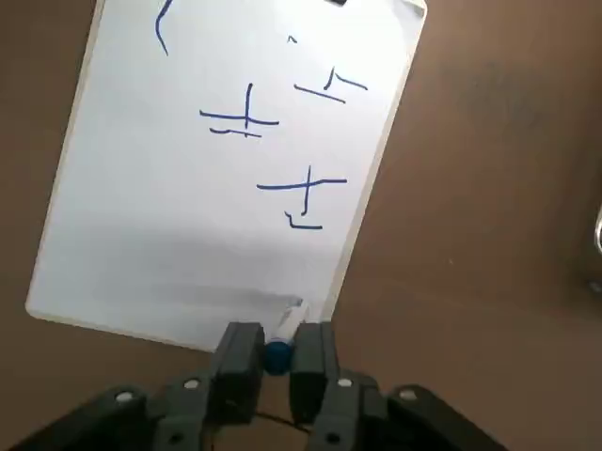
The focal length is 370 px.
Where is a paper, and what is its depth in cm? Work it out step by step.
Position in the image: (215, 168)
Edge pixels: (69, 121), (371, 192)
Size in the image = √((371 - 69)² + (192 - 121)²) = 310 px
Actual size ≈ 22.2 cm
Depth = focal length · actual size / size in the image = 370 · 22.2 / 310 = 26.5 cm
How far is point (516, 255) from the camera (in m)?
0.323
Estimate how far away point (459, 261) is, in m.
0.314
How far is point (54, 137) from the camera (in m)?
0.247
